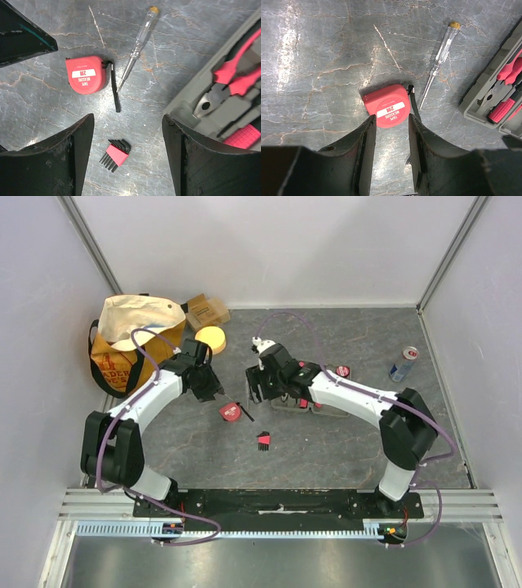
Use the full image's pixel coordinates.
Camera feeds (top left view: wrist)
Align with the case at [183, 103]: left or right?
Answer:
right
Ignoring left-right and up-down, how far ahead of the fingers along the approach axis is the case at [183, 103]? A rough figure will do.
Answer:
5 centimeters
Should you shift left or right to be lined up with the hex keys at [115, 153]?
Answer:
left
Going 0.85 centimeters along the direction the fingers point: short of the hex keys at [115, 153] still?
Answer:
yep
